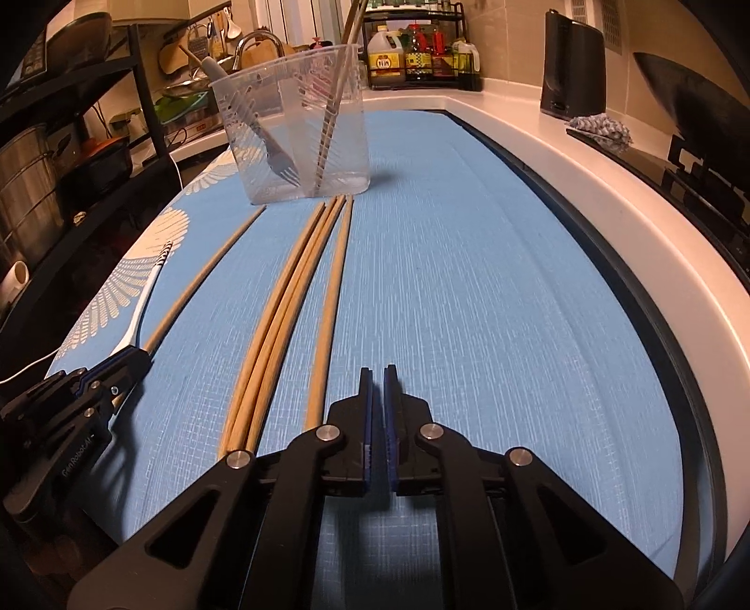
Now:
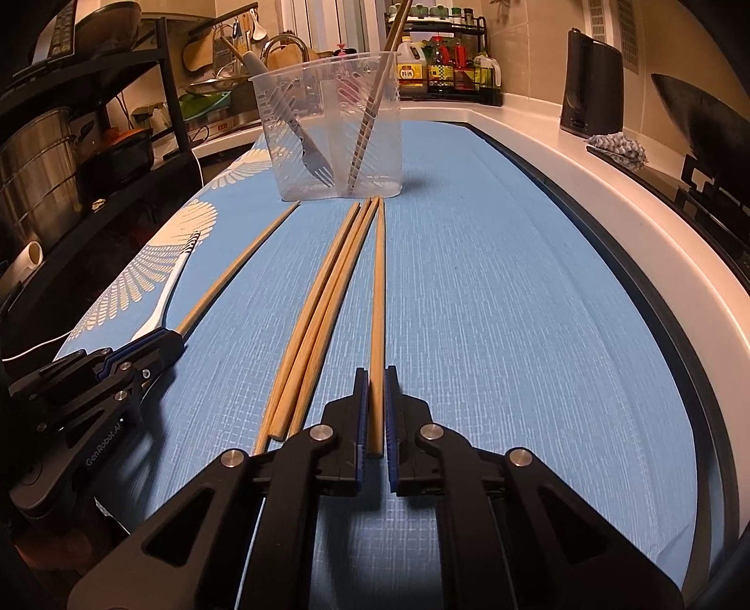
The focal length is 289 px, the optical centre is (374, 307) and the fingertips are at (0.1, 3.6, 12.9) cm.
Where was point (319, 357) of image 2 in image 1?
[274, 371]
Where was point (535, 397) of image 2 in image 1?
[496, 408]
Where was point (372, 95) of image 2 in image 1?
[332, 92]
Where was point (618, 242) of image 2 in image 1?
[599, 232]
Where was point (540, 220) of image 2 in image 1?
[515, 210]
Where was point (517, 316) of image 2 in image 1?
[481, 318]
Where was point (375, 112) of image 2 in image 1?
[336, 109]
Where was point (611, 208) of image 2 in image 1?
[591, 196]
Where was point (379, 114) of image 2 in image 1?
[341, 110]
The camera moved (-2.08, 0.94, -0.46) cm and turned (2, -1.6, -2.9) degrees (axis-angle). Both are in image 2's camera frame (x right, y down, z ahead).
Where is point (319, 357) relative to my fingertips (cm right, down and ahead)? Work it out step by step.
Same point in image 1: (274, 371)
Lens distortion: too large to triangulate
Estimated depth: about 14.1 cm
Right of the camera = (x - centre x) * depth / focal length = (319 - 374) * 14.1 / 289 = -2.7 cm
Down from the camera = (y - centre y) * depth / focal length = (357 - 307) * 14.1 / 289 = 2.4 cm
From the fingertips = (right, down, depth) - fingertips = (-2.7, 2.4, 14.1) - (0.1, 3.6, 12.9) = (-2.8, -1.2, 1.2) cm
Would the fingertips close on that exact spot? maybe
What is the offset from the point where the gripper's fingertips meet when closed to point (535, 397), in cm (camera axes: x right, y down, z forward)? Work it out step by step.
Same point in image 1: (496, 408)
Lens distortion: too large to triangulate
Estimated depth: about 11.5 cm
Right of the camera: about 7.5 cm
Down from the camera: about 4.2 cm
From the fingertips = (right, down, depth) - fingertips = (7.5, 4.2, 11.5) - (0.1, 3.6, 12.9) = (7.4, 0.6, -1.4) cm
Would the fingertips close on that exact spot? no
